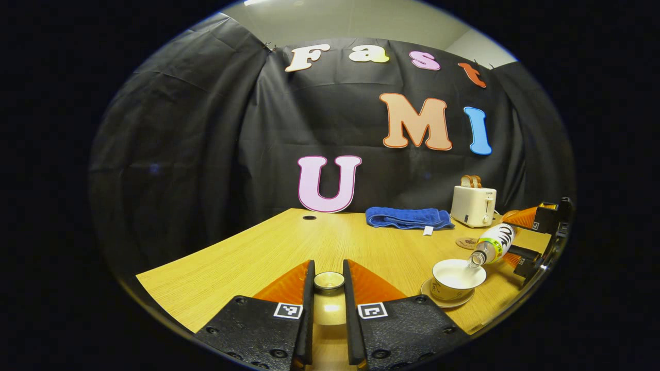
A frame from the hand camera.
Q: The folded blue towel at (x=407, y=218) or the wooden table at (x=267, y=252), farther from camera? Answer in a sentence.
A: Depth comparison of the folded blue towel at (x=407, y=218) and the wooden table at (x=267, y=252): the farther is the folded blue towel.
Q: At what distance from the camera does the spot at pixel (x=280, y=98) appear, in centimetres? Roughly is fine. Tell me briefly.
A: The depth of the spot at pixel (x=280, y=98) is 74 cm.
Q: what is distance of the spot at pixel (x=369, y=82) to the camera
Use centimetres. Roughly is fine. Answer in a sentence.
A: The spot at pixel (x=369, y=82) has a depth from the camera of 65 cm.
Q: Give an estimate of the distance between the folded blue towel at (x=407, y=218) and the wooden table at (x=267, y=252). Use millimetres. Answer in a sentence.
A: The distance from the folded blue towel at (x=407, y=218) to the wooden table at (x=267, y=252) is 460 mm.
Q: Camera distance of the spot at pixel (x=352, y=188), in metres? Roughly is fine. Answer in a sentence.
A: The range from the camera to the spot at pixel (x=352, y=188) is 0.72 m.
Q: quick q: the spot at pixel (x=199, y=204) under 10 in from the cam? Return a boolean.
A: False
